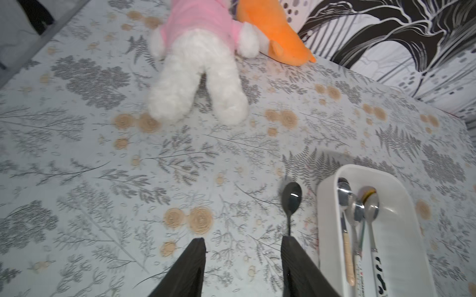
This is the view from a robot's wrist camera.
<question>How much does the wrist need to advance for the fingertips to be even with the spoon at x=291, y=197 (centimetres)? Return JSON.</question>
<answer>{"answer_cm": 16.2}</answer>
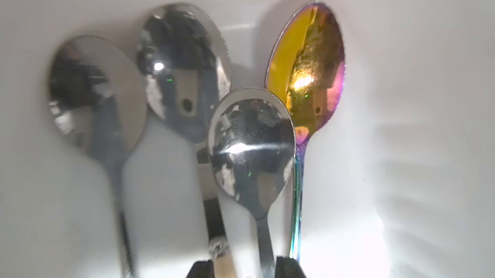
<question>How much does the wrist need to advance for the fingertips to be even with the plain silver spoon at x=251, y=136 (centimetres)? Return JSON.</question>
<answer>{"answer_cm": 3.0}</answer>
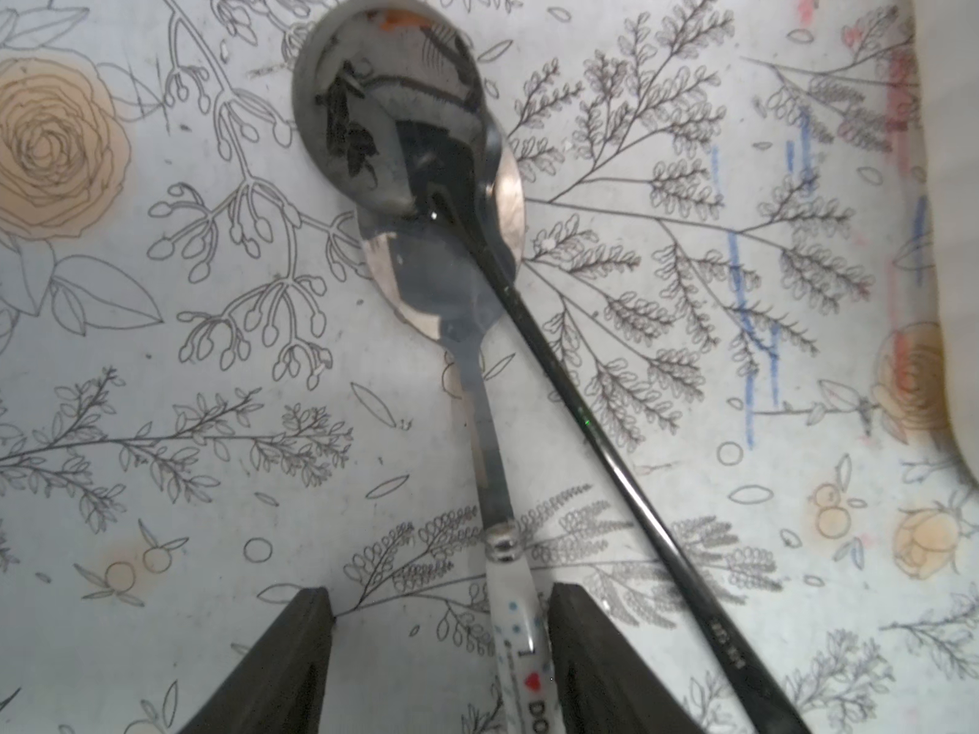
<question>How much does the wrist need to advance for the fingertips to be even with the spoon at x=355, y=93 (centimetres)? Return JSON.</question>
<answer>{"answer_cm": 4.1}</answer>
